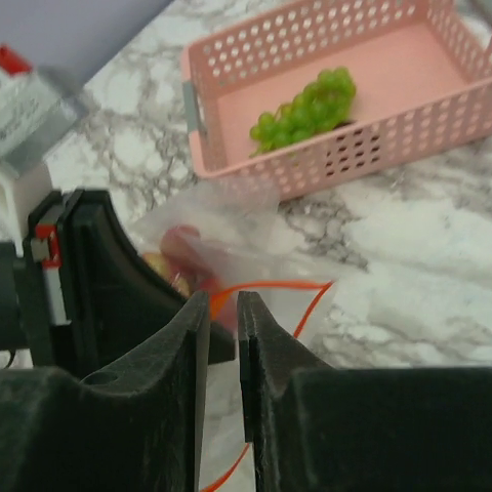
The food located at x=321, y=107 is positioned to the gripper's right.
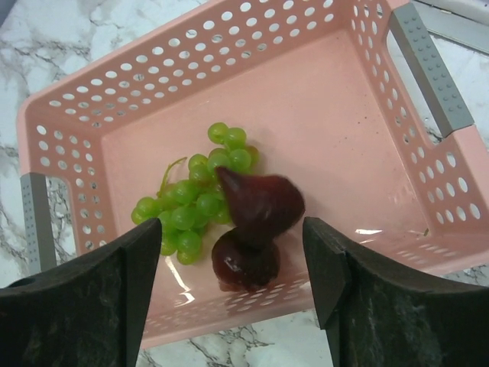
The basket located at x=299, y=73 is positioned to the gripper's right.
